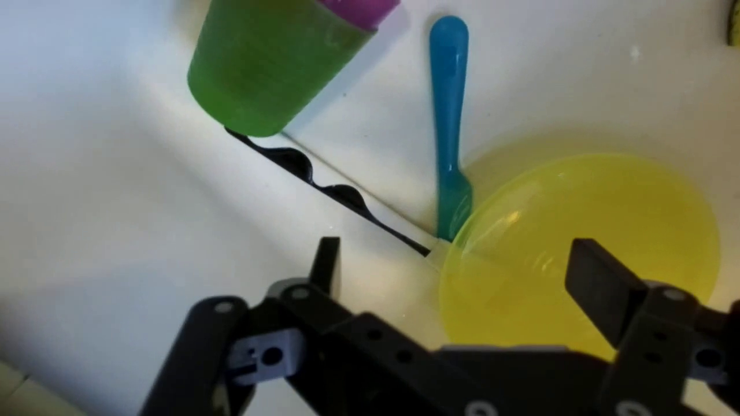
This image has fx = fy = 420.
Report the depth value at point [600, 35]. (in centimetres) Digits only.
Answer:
24.6
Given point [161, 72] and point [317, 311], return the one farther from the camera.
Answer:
point [161, 72]
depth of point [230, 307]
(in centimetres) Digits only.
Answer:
10.7
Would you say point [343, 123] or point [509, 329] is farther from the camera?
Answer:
point [509, 329]
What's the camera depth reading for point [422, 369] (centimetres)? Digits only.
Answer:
8.0
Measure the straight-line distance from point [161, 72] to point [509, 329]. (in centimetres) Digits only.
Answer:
29.6
